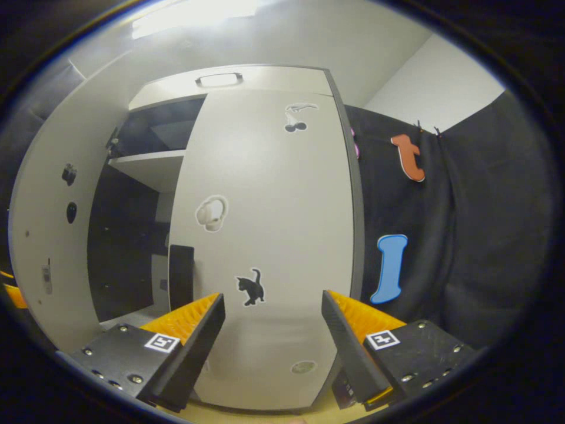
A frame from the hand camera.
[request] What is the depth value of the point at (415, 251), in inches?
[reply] 24.3 in
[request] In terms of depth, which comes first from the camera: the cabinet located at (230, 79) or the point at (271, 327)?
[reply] the point at (271, 327)
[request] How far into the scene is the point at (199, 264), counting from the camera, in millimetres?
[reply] 226 mm
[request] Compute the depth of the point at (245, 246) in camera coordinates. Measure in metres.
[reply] 0.236 m
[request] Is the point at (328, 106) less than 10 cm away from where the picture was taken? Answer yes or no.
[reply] no
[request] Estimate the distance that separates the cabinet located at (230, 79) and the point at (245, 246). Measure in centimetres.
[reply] 41.5 cm
